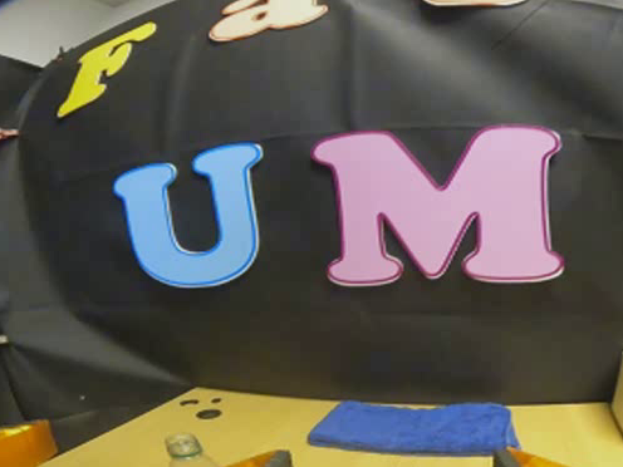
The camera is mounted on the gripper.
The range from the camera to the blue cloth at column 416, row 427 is 56.9 centimetres.
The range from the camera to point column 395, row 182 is 56.3 centimetres.
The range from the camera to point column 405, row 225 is 56.7 centimetres.
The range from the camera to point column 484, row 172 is 51.8 centimetres.
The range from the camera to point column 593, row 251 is 47.5 centimetres.
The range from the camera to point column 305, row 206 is 62.0 centimetres.
